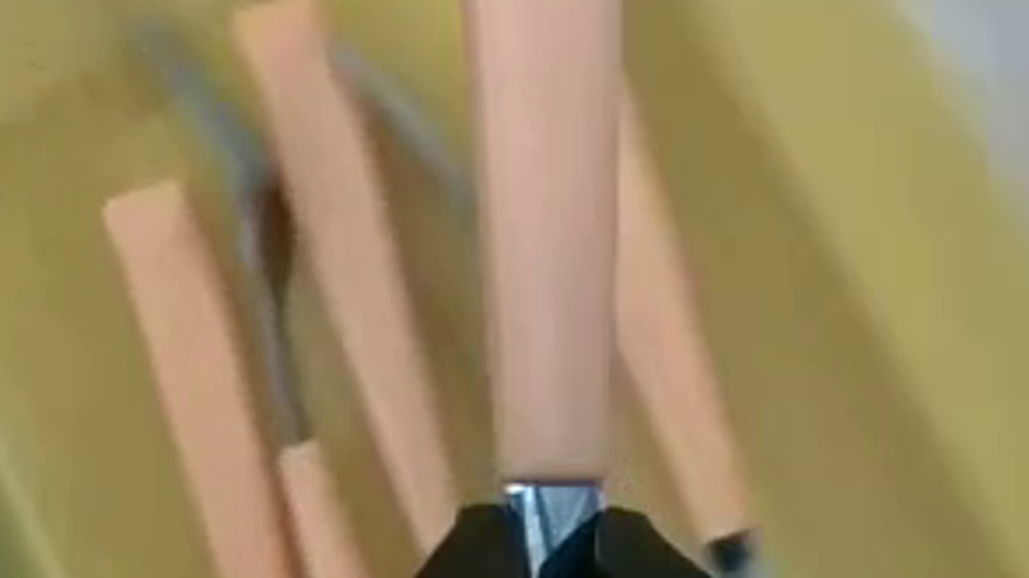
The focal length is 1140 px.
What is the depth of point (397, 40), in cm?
24.0
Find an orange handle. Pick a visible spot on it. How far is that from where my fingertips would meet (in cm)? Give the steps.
Where the fingertips would meet: at (553, 558), depth ≈ 10.9 cm
Orange handle: at (183, 306), depth ≈ 23.3 cm
Ahead = object depth − fingertip depth = 23.3 − 10.9 = 12.4 cm
Right of the fingertips ≈ -6.4 cm
Down from the fingertips ≈ -3.0 cm
Distance = √(ahead² + right² + down²) = √(12.4² + (-6.4)² + (-3.0)²) = 14.3 cm
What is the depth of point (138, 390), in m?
0.246
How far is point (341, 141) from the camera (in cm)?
23.2
